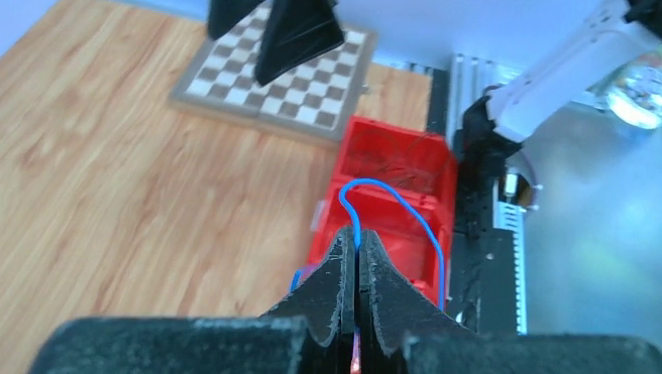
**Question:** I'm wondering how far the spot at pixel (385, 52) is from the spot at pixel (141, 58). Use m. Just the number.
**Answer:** 0.451

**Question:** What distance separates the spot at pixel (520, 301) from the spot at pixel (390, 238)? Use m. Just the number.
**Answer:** 0.198

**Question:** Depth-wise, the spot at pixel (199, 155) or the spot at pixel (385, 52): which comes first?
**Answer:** spot at pixel (199, 155)

